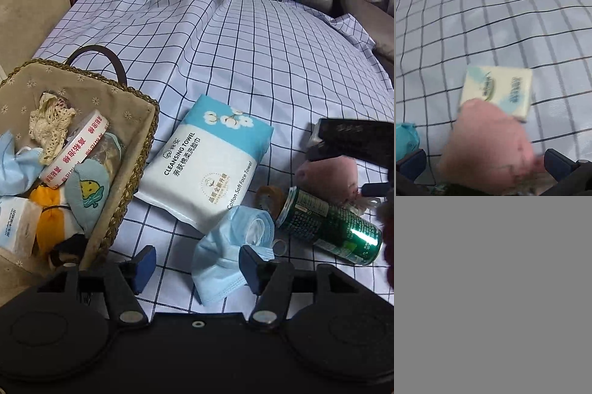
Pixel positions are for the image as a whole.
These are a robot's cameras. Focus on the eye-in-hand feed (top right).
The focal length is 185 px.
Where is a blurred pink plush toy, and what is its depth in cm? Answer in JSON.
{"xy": [487, 148], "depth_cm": 14.7}
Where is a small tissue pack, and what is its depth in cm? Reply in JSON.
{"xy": [502, 88], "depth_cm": 18.0}
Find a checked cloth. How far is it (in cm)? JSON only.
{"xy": [556, 29], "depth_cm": 20.5}
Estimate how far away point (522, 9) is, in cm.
22.7
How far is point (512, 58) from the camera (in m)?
0.214
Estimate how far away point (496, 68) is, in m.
0.187
